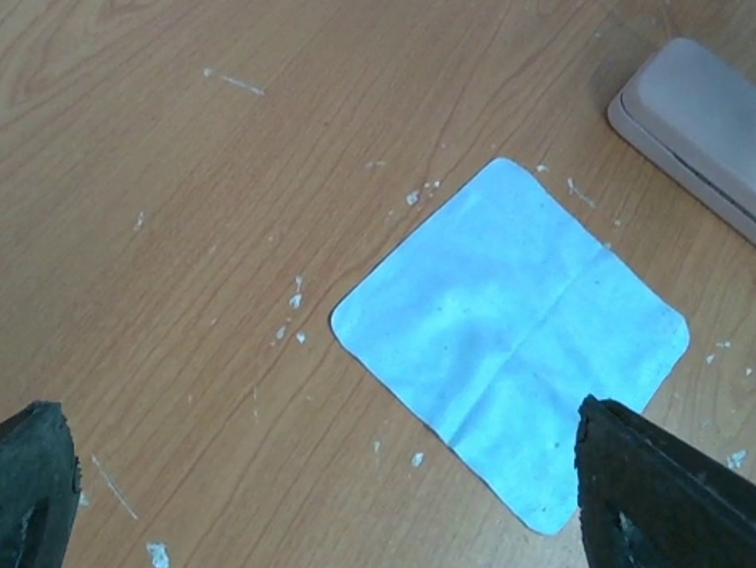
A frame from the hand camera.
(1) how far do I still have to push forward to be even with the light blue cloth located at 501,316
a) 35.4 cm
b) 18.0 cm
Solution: b) 18.0 cm
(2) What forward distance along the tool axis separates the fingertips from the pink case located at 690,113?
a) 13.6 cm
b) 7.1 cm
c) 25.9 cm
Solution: c) 25.9 cm
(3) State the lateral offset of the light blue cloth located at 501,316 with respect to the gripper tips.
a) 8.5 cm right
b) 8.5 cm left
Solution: a) 8.5 cm right
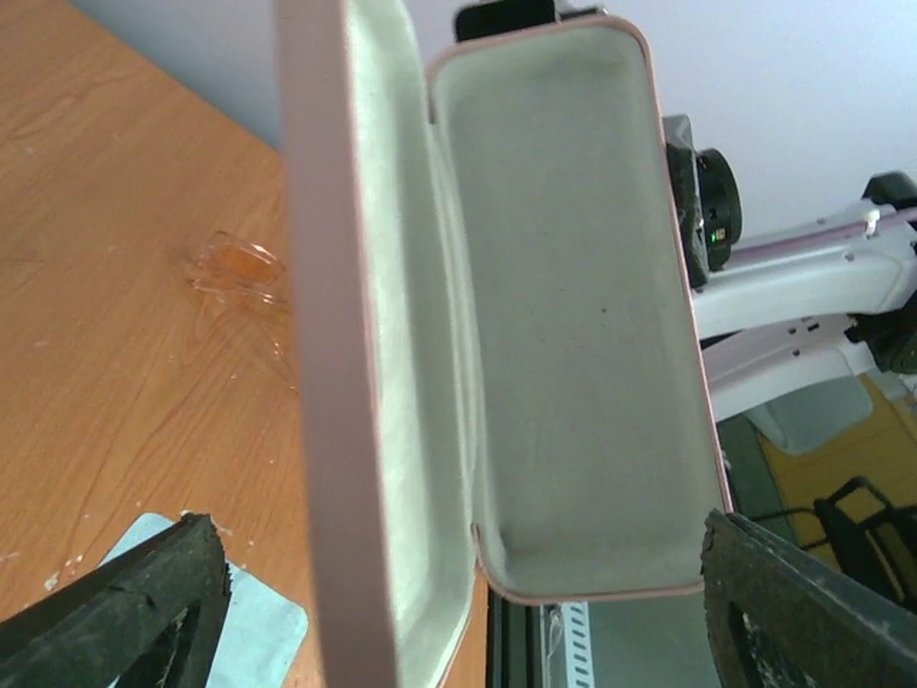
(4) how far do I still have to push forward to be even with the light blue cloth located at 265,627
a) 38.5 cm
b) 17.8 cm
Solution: b) 17.8 cm
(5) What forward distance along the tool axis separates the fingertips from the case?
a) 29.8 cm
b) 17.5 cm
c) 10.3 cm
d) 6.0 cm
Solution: d) 6.0 cm
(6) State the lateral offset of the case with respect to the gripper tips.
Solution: 1.3 cm right.
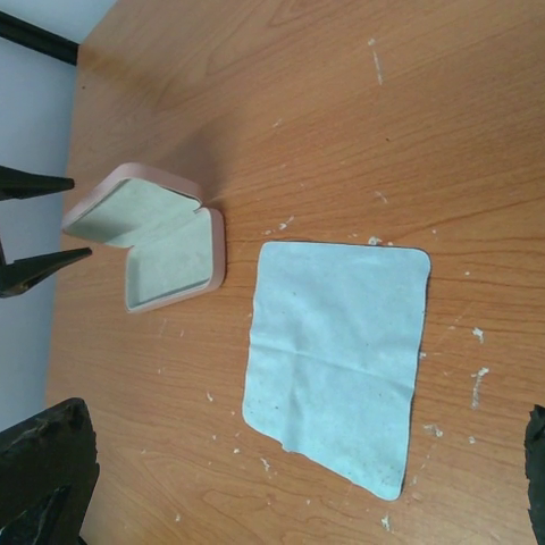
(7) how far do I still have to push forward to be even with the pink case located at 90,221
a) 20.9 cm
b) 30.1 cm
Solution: b) 30.1 cm
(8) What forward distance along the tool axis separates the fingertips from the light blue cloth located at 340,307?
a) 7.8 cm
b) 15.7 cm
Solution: b) 15.7 cm
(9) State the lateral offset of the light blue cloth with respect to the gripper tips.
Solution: 1.7 cm right.
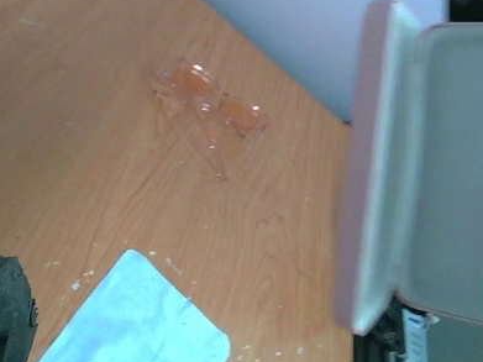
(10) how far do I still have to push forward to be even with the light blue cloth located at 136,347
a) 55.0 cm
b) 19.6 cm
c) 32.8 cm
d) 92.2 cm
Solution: b) 19.6 cm
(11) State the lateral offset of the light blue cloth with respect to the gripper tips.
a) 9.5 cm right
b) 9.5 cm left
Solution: b) 9.5 cm left
